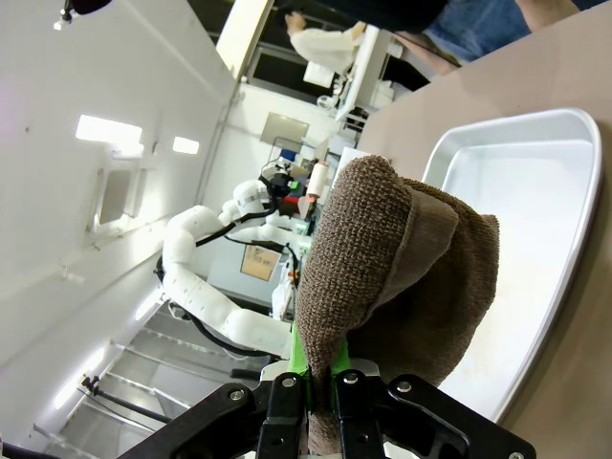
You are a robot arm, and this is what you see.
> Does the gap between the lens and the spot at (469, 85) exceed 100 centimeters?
no
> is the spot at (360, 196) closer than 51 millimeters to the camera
no
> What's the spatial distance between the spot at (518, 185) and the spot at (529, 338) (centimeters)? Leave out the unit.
16.3
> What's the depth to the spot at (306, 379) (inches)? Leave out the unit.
4.5
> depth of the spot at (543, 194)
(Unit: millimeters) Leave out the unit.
265
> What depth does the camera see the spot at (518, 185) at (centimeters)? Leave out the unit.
31.3
